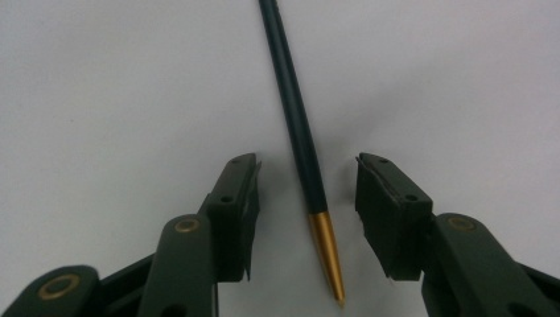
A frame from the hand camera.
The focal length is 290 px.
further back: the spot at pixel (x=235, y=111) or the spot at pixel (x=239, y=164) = The spot at pixel (x=235, y=111).
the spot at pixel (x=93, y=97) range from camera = 10.7 cm.
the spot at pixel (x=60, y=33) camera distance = 10.4 cm.
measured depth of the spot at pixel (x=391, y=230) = 7.1 cm.
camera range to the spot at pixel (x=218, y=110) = 11.0 cm.
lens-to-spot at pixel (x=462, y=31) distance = 11.2 cm.
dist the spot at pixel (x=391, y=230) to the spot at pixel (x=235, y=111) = 7.0 cm.
